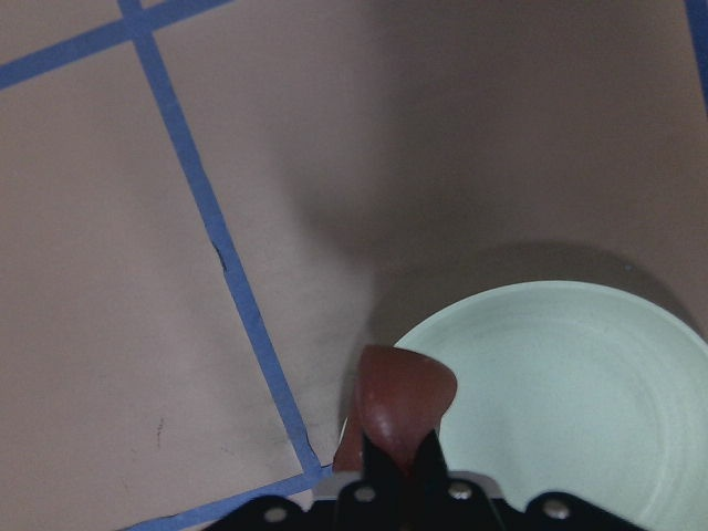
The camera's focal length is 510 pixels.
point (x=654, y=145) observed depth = 24 centimeters.
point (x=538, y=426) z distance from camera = 26 centimeters.
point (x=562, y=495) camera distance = 11 centimeters.
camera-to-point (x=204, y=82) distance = 24 centimeters.
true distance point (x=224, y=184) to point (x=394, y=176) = 8 centimeters.
